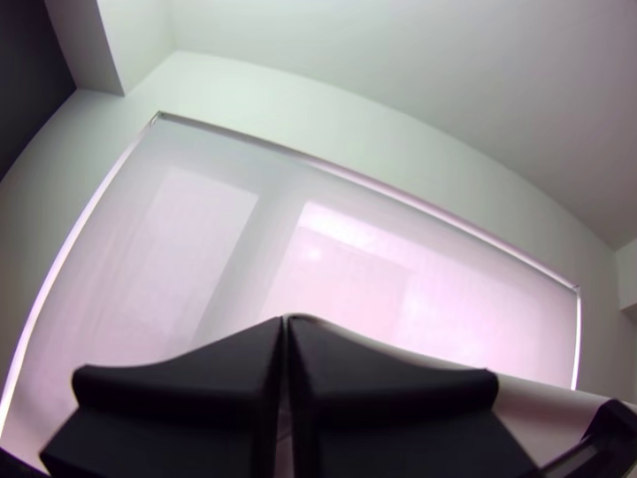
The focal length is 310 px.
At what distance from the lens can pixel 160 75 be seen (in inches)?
42.14

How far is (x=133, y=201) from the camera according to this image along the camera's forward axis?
80.8 centimetres

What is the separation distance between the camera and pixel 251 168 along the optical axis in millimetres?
913

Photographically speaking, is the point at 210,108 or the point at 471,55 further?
the point at 210,108

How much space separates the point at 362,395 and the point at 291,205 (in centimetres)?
85.0

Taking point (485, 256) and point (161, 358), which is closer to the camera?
point (161, 358)

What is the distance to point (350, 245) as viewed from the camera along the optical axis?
853mm

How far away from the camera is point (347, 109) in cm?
108.5

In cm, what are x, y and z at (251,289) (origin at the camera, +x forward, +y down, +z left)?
(75.9, 12.8, 16.9)

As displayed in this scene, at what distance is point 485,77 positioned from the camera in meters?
0.861

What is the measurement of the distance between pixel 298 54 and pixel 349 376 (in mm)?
1271

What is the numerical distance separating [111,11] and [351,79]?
3.216 ft

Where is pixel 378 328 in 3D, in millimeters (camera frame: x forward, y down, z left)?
(767, 233, -160)

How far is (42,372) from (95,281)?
343mm

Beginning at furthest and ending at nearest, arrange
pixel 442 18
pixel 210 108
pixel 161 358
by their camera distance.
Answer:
pixel 210 108 > pixel 442 18 > pixel 161 358

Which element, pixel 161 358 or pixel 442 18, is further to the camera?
pixel 442 18

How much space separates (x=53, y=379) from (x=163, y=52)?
1.392 m

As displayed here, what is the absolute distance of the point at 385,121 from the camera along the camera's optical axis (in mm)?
1086

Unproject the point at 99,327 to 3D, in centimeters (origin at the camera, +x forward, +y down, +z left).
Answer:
(64.2, 23.9, 58.3)

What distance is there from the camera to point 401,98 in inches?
42.68

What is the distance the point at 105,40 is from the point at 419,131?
1264 millimetres

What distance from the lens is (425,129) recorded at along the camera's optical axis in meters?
1.106

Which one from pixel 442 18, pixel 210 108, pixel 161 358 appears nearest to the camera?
pixel 161 358
